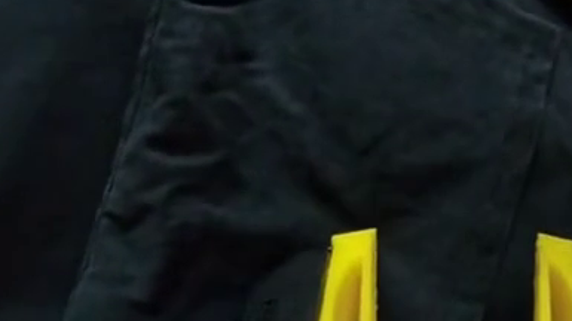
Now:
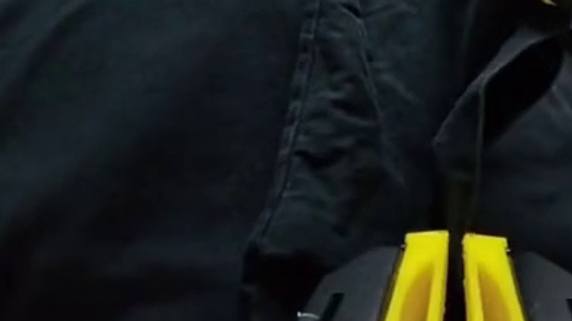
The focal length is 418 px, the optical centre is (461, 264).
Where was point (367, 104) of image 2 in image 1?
[201, 132]
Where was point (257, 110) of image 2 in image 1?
[96, 154]
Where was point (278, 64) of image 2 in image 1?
[121, 90]
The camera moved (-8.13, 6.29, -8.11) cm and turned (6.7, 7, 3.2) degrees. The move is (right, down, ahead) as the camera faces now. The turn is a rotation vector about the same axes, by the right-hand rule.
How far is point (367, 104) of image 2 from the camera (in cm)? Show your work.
Same point in image 1: (201, 132)
Lens distortion: too large to triangulate
Depth by eye ≈ 23.9 cm
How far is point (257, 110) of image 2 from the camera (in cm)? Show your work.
Same point in image 1: (96, 154)
Lens distortion: too large to triangulate
Depth by eye ≈ 21.8 cm
